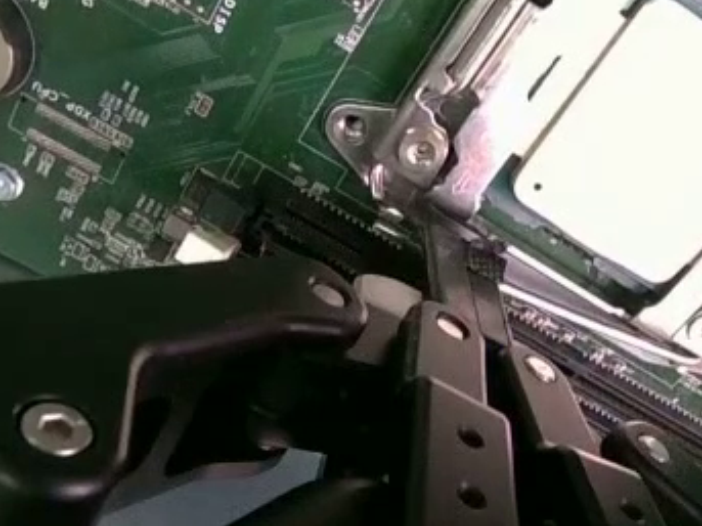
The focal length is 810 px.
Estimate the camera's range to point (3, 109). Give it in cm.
I'd say 15.6 centimeters.
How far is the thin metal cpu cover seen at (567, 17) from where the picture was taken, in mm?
Somewhere near 133 millimeters.
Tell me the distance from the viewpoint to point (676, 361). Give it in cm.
Estimated at 16.7 centimeters.
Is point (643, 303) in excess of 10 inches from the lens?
no
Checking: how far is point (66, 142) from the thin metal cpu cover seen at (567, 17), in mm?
I get 95 millimeters.
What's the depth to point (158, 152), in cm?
Roughly 15.8 centimeters.
